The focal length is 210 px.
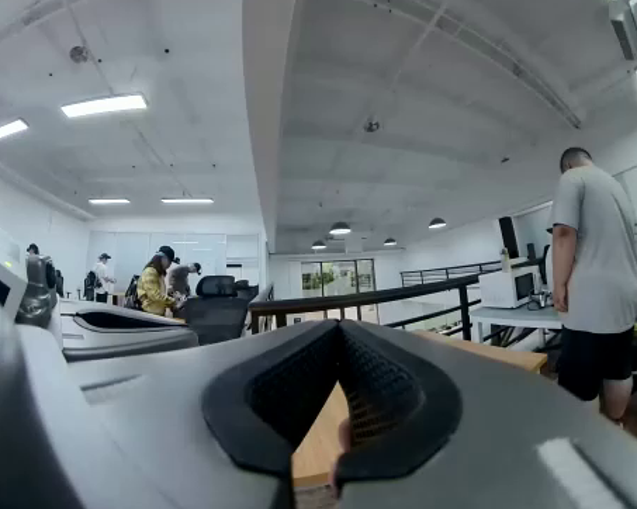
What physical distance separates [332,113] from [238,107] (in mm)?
1520

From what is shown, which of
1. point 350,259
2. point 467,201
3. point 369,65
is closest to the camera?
point 369,65

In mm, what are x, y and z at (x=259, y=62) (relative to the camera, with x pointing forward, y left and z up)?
(802, 329, 943)

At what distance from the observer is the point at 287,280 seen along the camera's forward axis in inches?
293.68

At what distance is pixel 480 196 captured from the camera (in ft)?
16.529

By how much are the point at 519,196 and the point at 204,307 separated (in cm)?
688.9

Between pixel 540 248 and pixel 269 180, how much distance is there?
6.984m

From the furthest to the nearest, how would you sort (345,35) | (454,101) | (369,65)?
(454,101)
(369,65)
(345,35)

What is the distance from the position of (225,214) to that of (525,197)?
806.2 centimetres

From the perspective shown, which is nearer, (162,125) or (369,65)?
(369,65)

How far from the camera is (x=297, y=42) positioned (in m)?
1.709

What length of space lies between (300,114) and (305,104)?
9.78 inches

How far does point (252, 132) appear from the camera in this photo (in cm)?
137.6

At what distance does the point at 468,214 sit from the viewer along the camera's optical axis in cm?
547.6

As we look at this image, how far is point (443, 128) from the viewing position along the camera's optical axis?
3159 mm

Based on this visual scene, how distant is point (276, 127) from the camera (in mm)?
1352

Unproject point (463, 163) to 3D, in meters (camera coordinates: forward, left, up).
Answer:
(4.348, -3.692, 2.243)

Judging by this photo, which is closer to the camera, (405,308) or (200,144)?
(200,144)

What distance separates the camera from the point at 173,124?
2946 mm

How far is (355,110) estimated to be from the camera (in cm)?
285.5

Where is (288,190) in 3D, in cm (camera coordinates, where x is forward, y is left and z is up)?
(561.7, 83.0, 172.9)

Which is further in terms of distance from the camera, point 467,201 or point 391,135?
point 467,201

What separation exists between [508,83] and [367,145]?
2765mm
